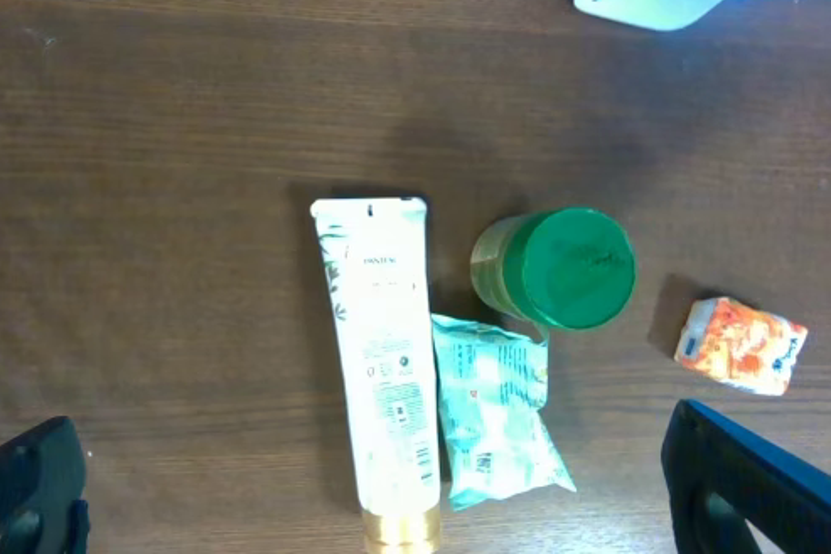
1. Which way is the green-lidded jar at <572, 268> from the gripper, left or right?
right
2. Which way is the pale sachet at <496, 411> from the gripper, left or right?
right
3. How far away from the viewer does the green-lidded jar at <572, 268> sit?
0.290 m
4. Robot, how far forward along the approach axis is the pale sachet at <496, 411> from your fingertips?
0.185 m
5. The gripper needs to line up with the white tube at <376, 361>; what side-to-side move does that take?
right: 0.010 m
